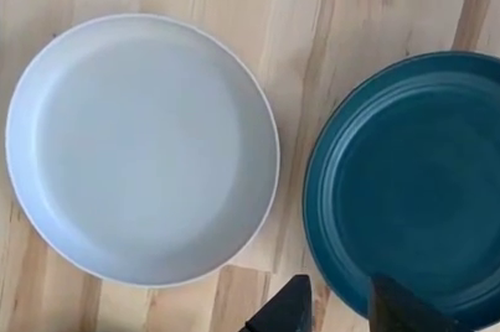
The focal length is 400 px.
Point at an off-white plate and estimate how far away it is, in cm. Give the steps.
Pixel: (140, 148)
Edges: (47, 46), (236, 253)
Apparent span = sqrt((236 - 47)^2 + (253 - 46)^2) = 280 px
Real span: about 18.8 cm
Distance = focal length * real span / apparent span = 400 * 18.8 / 280 = 26.9 cm
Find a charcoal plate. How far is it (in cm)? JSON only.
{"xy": [444, 185], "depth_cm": 29.9}
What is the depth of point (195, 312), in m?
0.32
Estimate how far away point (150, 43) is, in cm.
27.8
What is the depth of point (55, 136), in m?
0.29
